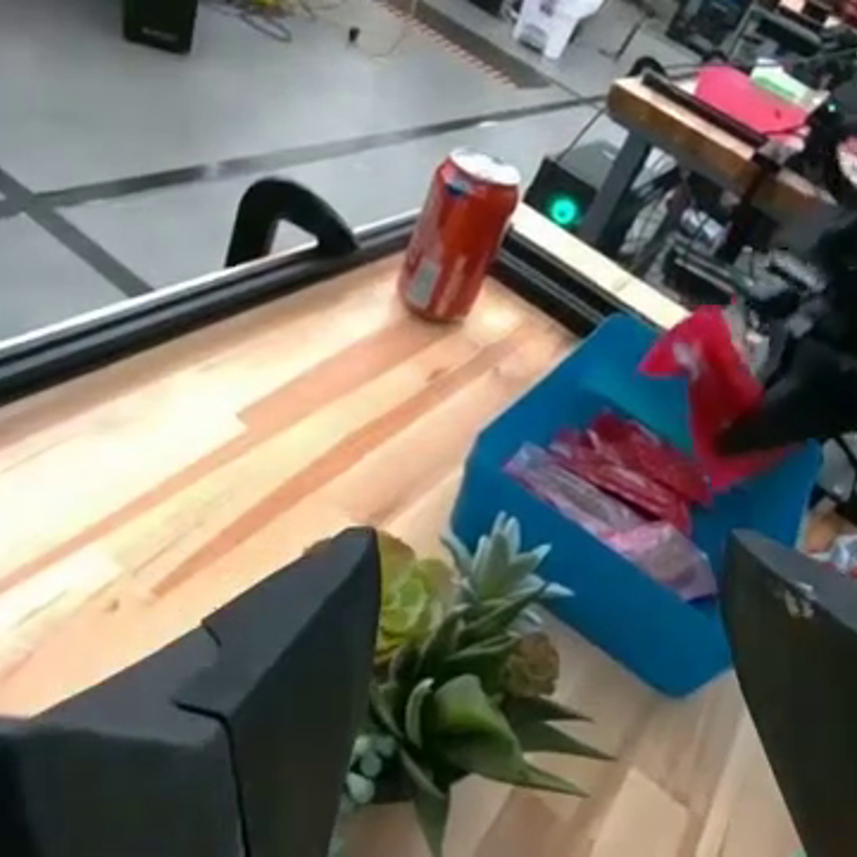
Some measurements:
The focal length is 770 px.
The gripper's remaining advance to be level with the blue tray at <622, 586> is 10.1 in.
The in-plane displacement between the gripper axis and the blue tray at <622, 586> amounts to 2.3 in to the right and 6.2 in down.
